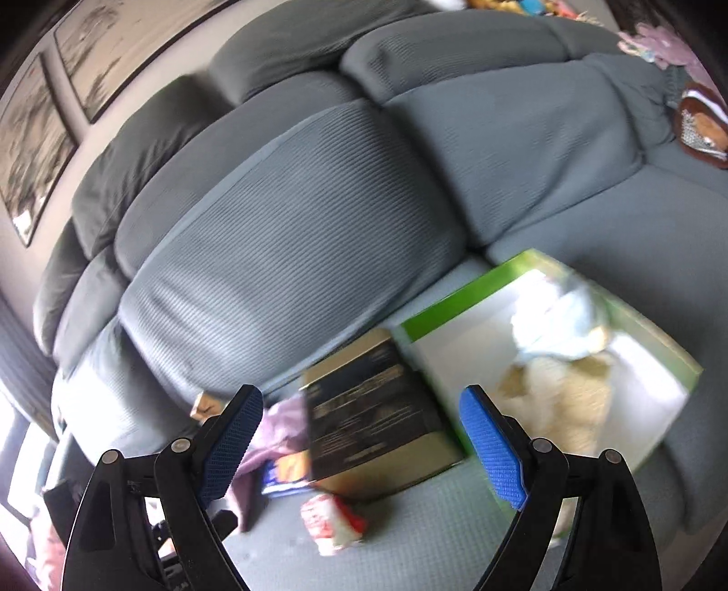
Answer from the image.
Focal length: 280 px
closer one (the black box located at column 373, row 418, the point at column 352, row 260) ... black box located at column 373, row 418
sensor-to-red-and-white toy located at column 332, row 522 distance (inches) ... 8
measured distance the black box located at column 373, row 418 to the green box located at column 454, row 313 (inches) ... 6
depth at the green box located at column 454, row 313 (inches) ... 13
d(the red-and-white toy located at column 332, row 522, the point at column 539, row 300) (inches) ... 11
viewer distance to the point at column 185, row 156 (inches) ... 18
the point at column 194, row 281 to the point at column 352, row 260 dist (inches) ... 10
